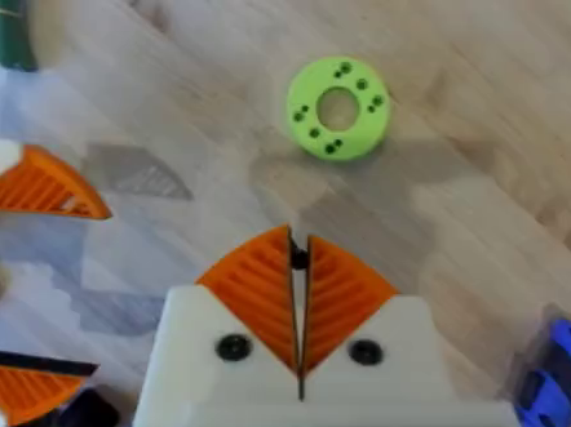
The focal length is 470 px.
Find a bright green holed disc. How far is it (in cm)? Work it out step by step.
Pixel: (336, 71)
Edges: (286, 109), (389, 109)
Apparent span = 389 - 286 = 103 px
Real span ≈ 8.8 cm
Depth = focal length × real span / apparent span = 470 × 8.8 / 103 = 40.2 cm
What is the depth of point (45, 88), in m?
0.429
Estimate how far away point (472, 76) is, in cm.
41.4
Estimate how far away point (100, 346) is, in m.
0.463
